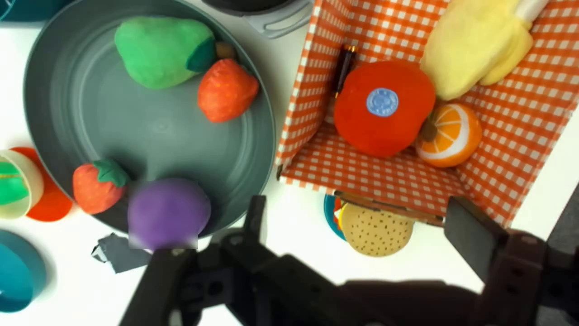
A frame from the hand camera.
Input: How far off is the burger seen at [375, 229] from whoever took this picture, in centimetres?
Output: 30 centimetres
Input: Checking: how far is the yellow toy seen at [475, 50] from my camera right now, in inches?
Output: 10 inches
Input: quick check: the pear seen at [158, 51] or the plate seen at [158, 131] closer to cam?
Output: the pear
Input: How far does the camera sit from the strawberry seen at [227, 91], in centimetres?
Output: 28 centimetres
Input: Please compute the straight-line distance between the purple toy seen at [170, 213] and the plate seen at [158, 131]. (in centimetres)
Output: 9 centimetres
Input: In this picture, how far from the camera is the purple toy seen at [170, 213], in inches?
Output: 12 inches
